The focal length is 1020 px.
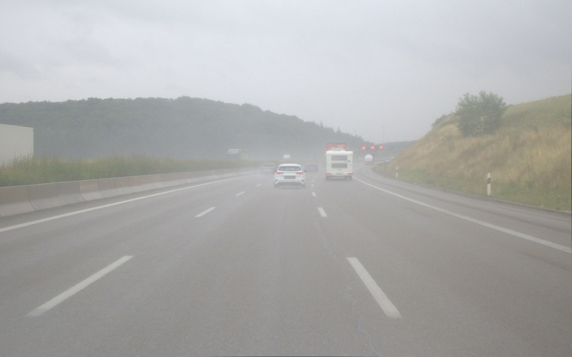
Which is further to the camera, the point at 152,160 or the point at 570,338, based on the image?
the point at 152,160

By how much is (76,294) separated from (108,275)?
1681 millimetres

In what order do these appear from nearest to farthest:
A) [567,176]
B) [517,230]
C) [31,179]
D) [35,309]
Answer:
[35,309] < [517,230] < [31,179] < [567,176]

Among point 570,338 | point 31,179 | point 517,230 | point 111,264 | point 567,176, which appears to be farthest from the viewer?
point 567,176

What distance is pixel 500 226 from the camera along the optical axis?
24.2 meters

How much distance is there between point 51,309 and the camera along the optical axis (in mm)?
10455

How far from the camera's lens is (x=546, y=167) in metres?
51.4

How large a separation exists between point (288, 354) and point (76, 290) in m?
4.63

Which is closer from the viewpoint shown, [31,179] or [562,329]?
[562,329]

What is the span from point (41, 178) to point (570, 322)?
23.6m

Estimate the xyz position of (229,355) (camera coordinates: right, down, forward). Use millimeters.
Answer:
(-428, 1417, 8031)

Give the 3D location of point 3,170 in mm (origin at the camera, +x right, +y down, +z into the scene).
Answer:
(-7867, -119, 28576)

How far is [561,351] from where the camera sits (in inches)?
321

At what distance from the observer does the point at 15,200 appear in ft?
89.2

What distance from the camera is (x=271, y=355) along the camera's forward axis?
791 cm

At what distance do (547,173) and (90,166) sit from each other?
21890mm

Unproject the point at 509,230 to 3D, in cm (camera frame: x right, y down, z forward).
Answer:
(507, 125, 2294)

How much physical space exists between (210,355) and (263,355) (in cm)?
42

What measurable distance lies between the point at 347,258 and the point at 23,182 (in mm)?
16097

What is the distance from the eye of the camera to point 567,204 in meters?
35.8

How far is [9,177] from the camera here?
28547mm

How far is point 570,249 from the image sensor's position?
17.9 metres

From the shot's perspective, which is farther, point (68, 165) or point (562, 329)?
point (68, 165)
